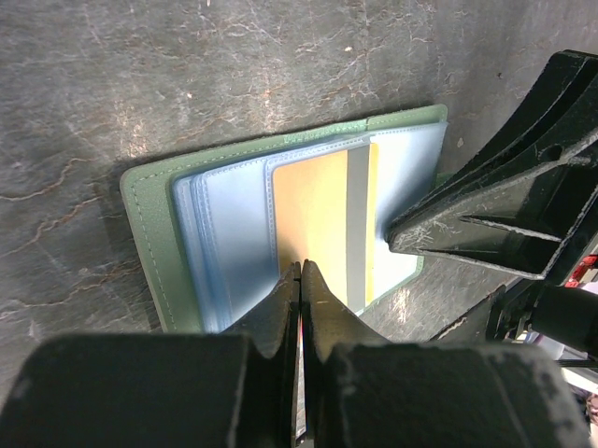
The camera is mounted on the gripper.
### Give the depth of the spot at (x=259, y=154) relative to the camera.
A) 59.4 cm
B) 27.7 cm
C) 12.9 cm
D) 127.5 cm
C

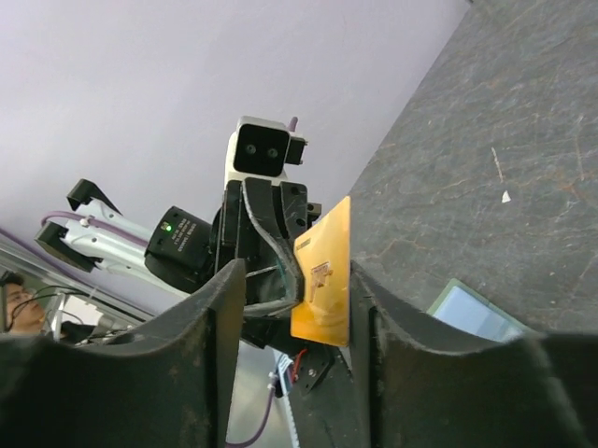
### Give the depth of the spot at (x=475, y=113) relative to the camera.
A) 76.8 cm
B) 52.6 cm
B

